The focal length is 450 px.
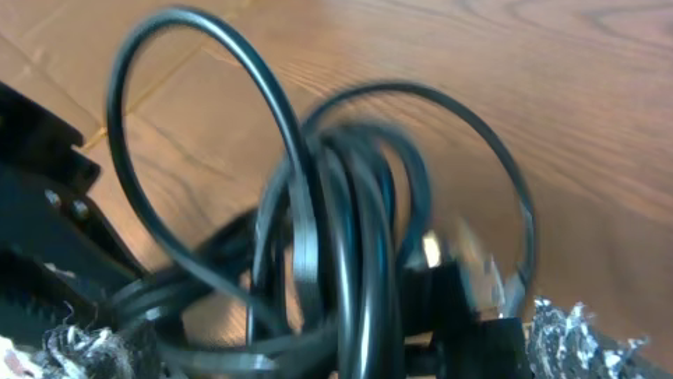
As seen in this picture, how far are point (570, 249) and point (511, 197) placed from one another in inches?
3.14

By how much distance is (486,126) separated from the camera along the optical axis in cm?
53.6

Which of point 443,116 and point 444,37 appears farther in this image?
point 444,37

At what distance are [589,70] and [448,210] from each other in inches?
9.34

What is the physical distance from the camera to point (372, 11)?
792 mm

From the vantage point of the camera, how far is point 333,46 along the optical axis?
0.777m

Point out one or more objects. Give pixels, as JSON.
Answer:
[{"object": "plug", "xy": [482, 347]}, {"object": "cable", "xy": [356, 230]}]

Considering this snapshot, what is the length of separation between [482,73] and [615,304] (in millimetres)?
333

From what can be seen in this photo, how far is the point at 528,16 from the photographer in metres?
0.624

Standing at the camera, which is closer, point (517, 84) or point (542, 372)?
point (542, 372)

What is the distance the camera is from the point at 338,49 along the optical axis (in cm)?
76.5

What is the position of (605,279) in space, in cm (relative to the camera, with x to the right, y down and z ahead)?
(22.9, 7.6, 38.5)

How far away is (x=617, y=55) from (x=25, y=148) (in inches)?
22.89

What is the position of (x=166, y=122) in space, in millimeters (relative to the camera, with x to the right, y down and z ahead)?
(-321, -127, 855)

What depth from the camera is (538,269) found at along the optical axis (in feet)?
1.353

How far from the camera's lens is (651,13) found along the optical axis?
1.771 ft

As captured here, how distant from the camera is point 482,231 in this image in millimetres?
459

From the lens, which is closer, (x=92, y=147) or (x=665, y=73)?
(x=665, y=73)
